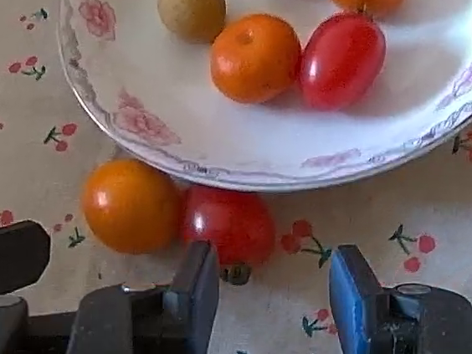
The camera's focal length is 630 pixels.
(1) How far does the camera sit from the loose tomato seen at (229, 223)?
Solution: Roughly 19.1 cm.
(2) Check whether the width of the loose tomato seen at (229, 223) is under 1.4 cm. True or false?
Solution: False.
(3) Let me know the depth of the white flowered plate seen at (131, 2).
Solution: Roughly 25.7 cm.
